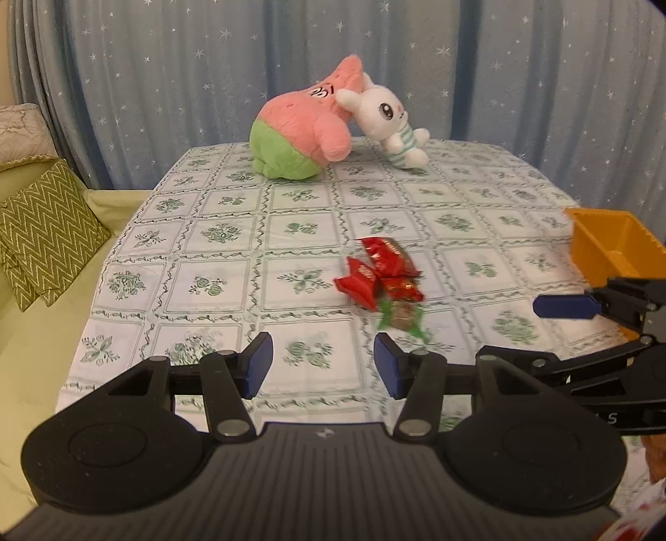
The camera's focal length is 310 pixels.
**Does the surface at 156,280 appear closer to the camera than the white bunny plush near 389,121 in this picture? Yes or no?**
yes

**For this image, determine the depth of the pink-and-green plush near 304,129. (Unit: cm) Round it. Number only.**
42

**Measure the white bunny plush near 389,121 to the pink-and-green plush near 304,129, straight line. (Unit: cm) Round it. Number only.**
15

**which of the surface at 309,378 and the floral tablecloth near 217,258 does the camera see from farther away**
floral tablecloth near 217,258

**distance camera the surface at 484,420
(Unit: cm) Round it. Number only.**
6

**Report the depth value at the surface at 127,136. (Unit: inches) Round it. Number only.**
35

